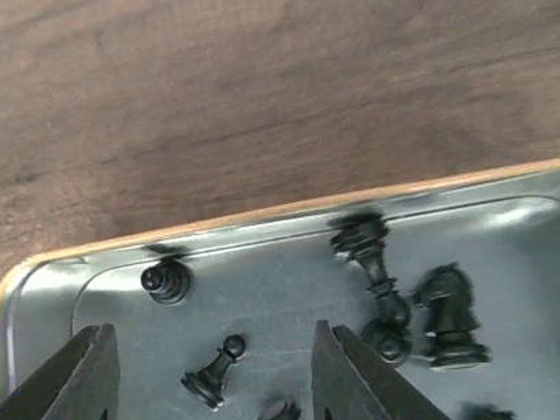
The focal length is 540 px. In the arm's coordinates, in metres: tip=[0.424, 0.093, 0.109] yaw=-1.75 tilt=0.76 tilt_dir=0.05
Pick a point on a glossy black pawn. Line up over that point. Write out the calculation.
Glossy black pawn: at (203, 383)
Going straight down, the gripper lands at: (273, 345)
Gap right in the image: about -0.021 m
Gap up in the image: about -0.012 m
Image right, in the arm's axes = (cos(yaw), sin(yaw)) = (cos(-1.75), sin(-1.75)) = (-0.178, -0.984)
Image up, in the arm's axes = (-sin(yaw), cos(yaw)) = (0.984, -0.178)
Move = gap right * image right + gap up * image up = -0.021 * (-0.178, -0.984) + (-0.012) * (0.984, -0.178) = (-0.008, 0.023) m
Target = tip + move = (0.424, 0.093) + (-0.008, 0.023) = (0.416, 0.116) m
Length of the move = sqrt((-0.008)^2 + 0.023^2) = 0.024 m
Lined up before the move (within 0.02 m)? 0.024 >= 0.02, so no
